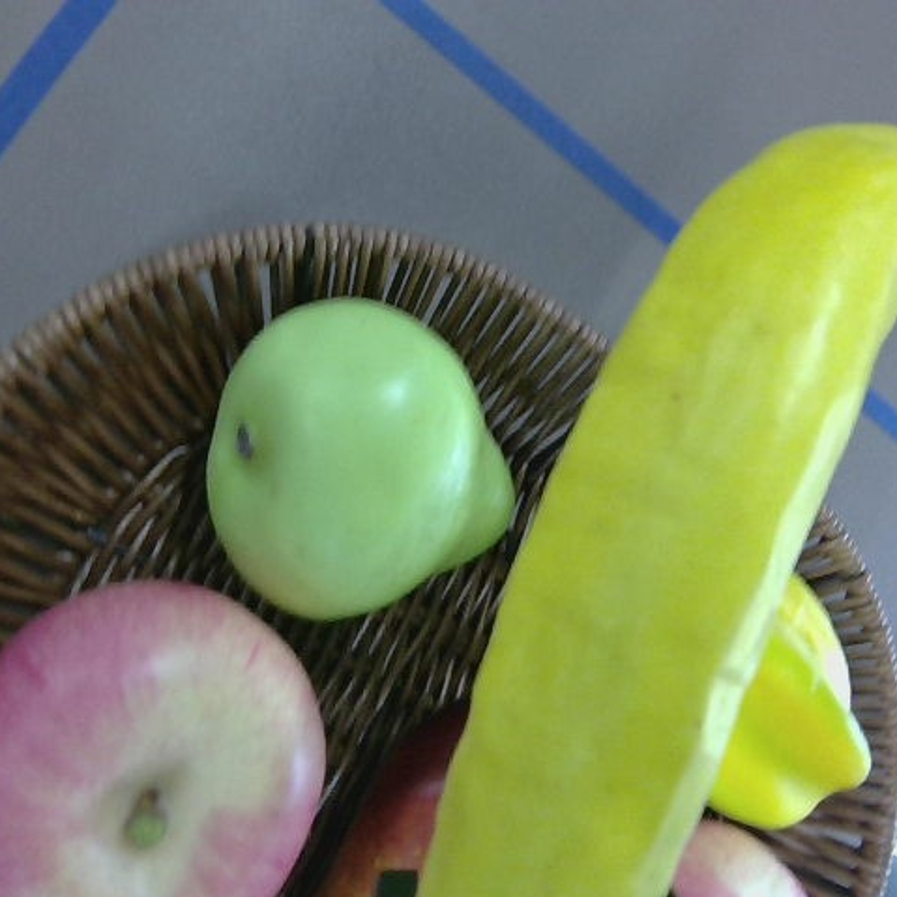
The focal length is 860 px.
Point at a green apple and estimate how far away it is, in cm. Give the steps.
Location: (358, 476)
Endpoints: (275, 319), (410, 589)
Size in pixels = sqrt((410 - 275)**2 + (589 - 319)**2) = 302 px
Physical size ~ 7.6 cm
Distance from the camera = focal length * physical size / size in pixels = 860 * 7.6 / 302 = 21.6 cm
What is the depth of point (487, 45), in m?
0.288
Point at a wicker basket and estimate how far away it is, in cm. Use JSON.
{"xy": [55, 485], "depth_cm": 22.2}
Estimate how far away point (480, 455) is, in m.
0.217
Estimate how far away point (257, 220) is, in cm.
26.2
